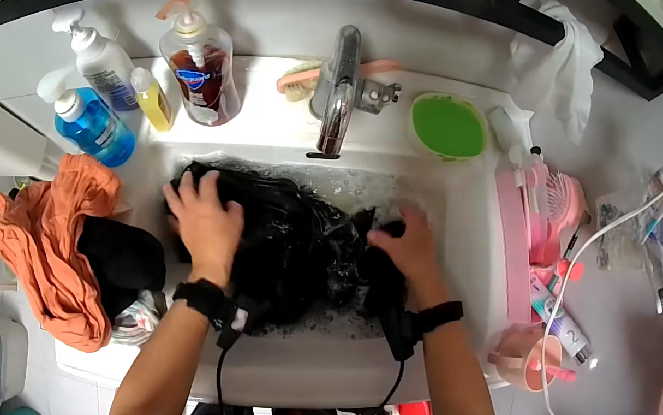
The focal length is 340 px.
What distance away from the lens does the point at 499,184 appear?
0.51 metres

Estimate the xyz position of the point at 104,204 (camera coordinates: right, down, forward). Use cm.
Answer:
(-26.2, -0.3, 32.5)

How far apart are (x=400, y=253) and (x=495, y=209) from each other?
0.659 ft

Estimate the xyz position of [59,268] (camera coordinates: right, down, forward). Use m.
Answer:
(-0.268, 0.063, 0.250)

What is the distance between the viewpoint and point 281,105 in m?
0.48

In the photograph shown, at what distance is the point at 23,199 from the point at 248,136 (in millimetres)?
338

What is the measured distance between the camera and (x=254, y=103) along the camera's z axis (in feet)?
1.55

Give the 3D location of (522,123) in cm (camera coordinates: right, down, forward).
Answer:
(36.4, -15.3, 54.4)

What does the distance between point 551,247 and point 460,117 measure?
264mm

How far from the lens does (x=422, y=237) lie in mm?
455

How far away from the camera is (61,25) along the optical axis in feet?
0.75

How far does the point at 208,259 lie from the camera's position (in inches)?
14.22

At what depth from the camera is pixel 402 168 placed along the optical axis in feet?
1.90

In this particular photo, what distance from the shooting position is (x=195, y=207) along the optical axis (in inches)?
15.39

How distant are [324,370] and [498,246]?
33.0 cm

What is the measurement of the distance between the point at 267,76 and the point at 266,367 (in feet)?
1.34

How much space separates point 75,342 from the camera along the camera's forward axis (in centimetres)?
25.3

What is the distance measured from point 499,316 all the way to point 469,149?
0.945ft
